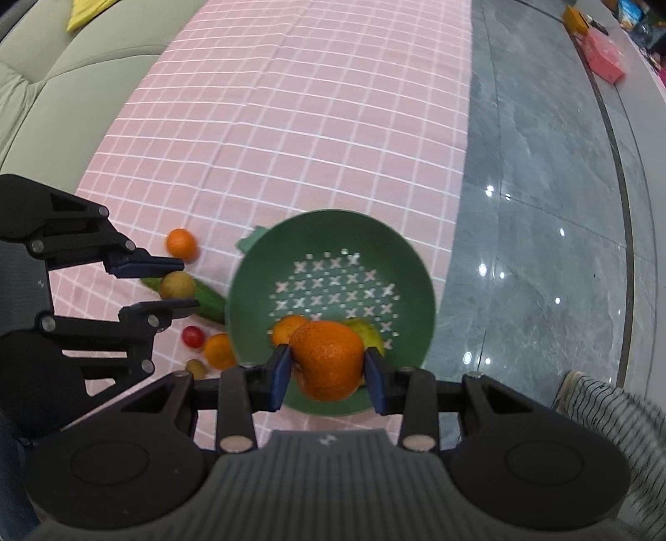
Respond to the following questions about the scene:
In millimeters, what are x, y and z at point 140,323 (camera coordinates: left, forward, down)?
(92, 134, 21)

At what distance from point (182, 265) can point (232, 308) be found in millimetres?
105

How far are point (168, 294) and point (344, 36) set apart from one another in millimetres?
536

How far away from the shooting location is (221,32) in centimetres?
46.2

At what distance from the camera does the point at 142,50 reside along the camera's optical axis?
49.2cm

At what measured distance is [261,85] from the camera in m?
0.421

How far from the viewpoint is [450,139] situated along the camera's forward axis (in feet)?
1.269

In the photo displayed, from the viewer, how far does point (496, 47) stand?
2.932ft

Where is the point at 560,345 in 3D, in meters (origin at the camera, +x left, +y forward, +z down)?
(-0.667, 0.697, 0.185)

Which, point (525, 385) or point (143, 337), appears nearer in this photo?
point (143, 337)

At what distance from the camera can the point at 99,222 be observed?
0.136m

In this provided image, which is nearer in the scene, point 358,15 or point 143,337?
point 143,337

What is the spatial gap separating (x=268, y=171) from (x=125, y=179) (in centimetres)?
24.9

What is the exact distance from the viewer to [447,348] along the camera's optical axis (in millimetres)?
724

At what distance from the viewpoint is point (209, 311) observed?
33.3 cm

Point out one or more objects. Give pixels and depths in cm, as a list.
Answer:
- dimpled round orange (327,360): 13.2 cm
- green colander (254,266): 30.8 cm

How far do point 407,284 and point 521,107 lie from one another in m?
1.022

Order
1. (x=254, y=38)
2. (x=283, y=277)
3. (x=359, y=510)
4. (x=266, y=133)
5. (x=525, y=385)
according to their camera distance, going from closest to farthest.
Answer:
(x=359, y=510)
(x=283, y=277)
(x=266, y=133)
(x=254, y=38)
(x=525, y=385)
